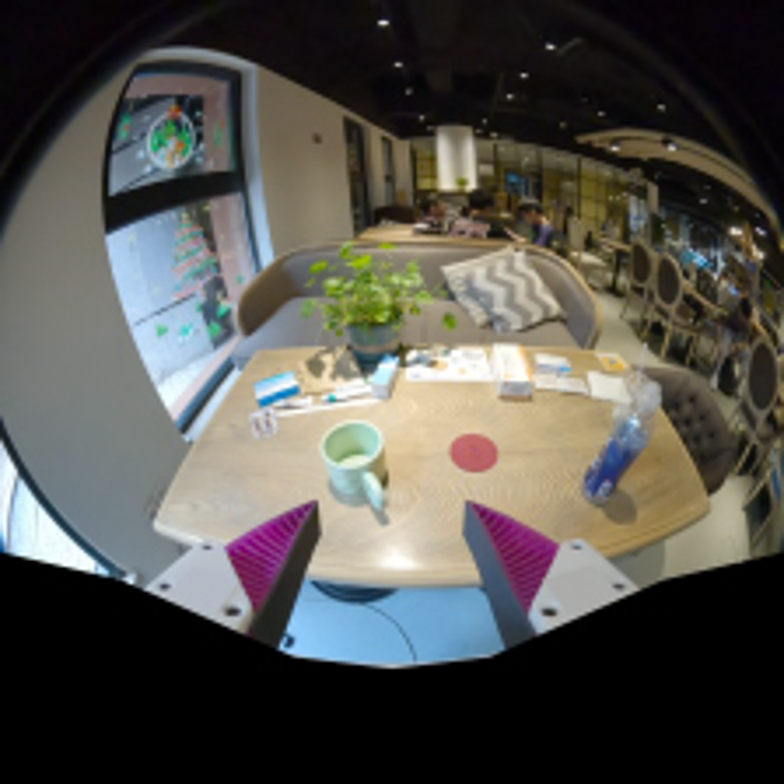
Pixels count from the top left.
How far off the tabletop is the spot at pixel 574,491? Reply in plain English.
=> Measured up from the tabletop, the spot at pixel 574,491 is at 0.0 cm.
